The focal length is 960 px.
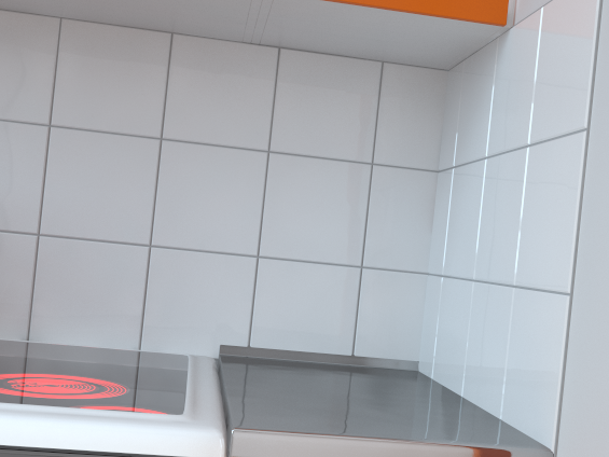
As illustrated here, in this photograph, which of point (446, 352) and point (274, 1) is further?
point (446, 352)

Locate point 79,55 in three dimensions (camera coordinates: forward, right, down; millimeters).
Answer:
(1662, -383, -295)

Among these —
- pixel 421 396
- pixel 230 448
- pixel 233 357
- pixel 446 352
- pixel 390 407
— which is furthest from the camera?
pixel 233 357

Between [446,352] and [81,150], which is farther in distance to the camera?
[81,150]

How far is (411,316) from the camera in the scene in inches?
67.7

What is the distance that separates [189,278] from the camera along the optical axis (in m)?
1.68

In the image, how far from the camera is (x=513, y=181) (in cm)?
129

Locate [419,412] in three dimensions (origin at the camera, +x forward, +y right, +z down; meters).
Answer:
(1.24, 0.15, 0.24)

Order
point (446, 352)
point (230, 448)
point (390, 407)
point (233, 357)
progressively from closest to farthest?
point (230, 448), point (390, 407), point (446, 352), point (233, 357)

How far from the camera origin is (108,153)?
1666mm

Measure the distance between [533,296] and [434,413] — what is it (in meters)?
0.21

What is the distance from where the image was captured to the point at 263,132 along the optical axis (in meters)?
1.70

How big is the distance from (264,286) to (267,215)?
126 mm

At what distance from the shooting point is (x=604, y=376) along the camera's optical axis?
95 centimetres

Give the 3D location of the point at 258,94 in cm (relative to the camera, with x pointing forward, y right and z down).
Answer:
(170, -8, -24)

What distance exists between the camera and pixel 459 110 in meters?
1.62

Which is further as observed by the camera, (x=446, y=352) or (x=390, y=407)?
(x=446, y=352)

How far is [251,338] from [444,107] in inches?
21.4

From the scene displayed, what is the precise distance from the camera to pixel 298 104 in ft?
5.59

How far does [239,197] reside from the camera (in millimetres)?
1689

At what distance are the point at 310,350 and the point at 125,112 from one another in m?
0.53

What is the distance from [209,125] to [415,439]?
2.67ft

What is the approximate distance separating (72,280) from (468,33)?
0.78m
